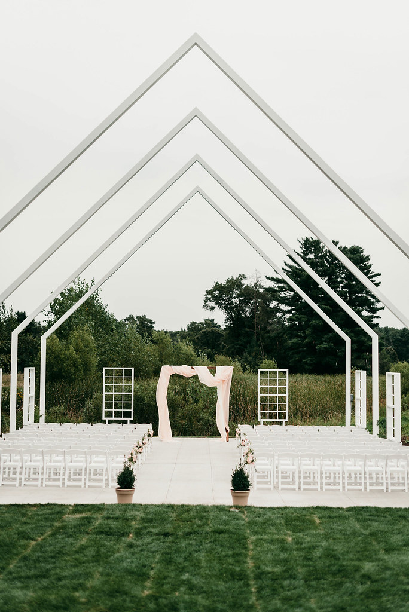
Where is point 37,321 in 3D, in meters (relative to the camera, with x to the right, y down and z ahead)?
(-10.89, 1.04, 40.62)

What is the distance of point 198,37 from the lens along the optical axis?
1138 centimetres

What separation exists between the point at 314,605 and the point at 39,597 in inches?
103

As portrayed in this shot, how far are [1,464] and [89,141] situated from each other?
20.2 feet

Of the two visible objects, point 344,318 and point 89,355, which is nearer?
point 89,355

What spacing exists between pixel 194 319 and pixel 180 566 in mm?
37028

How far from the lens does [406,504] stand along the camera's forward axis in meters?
10.3

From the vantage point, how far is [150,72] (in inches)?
834

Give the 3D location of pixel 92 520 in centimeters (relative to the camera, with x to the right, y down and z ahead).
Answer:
(-161, 310, 898)

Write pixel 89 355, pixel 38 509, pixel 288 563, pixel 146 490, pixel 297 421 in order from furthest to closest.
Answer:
1. pixel 89 355
2. pixel 297 421
3. pixel 146 490
4. pixel 38 509
5. pixel 288 563

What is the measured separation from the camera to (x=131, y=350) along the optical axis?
31.5 metres

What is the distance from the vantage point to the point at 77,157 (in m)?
11.0

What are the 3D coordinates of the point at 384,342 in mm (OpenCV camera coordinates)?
(13003, 2609, 44812)

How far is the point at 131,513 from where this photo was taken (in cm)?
941

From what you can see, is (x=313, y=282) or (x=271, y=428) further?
(x=313, y=282)

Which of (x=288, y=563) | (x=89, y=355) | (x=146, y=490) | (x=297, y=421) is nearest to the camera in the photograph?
(x=288, y=563)

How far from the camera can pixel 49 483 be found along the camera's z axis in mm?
11867

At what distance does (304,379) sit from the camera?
97.2 ft

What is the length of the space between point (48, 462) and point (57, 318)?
25137mm

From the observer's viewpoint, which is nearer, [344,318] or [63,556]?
[63,556]

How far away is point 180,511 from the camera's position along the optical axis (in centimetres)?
963

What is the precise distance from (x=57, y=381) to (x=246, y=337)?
56.1ft

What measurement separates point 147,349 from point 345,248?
1671 cm
